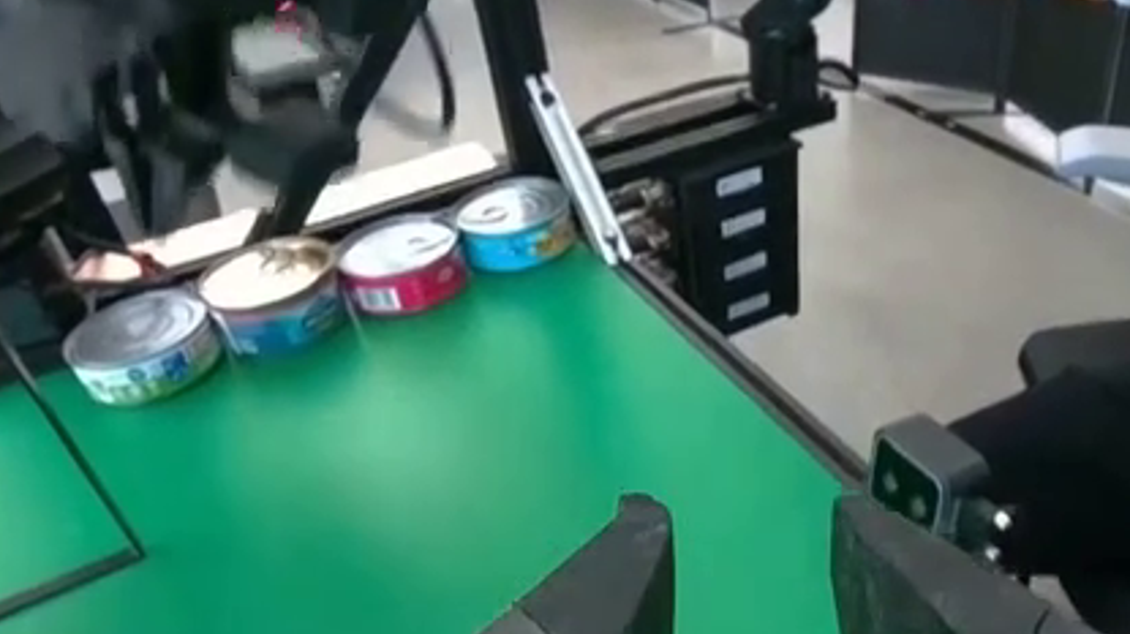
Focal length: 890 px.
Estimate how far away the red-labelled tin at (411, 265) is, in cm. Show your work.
Real size ≈ 7.9 cm
Opposite edges: (340, 279), (458, 256)
Apparent size = √((458 - 340)² + (279 - 256)²) = 120 px
Depth = focal length × real size / apparent size = 890 × 7.9 / 120 = 58.6 cm
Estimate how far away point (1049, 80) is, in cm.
244.4
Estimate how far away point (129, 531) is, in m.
0.43
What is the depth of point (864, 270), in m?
2.11
